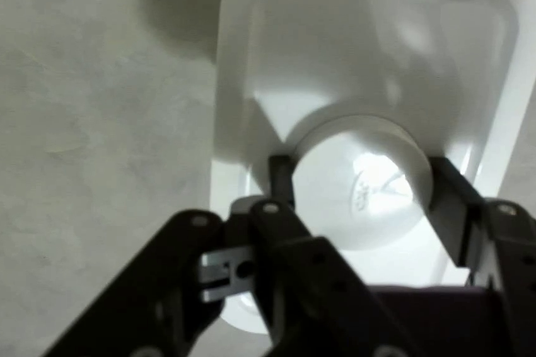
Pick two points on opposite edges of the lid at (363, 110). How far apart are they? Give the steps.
Real size ~ 11.9 cm
Edge pixels: (216, 92), (517, 130)
Size in pixels = sqrt((517 - 216)**2 + (130 - 92)**2) = 303 px
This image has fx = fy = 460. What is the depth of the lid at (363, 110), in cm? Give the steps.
Depth = focal length * real size / size in pixels = 460 * 11.9 / 303 = 18.1 cm
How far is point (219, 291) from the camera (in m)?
0.12
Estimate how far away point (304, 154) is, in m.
0.17
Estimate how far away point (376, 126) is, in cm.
16.6
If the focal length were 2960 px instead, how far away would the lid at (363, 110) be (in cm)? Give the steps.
Depth = focal length * real size / size in pixels = 2960 * 11.9 / 303 = 116.3 cm
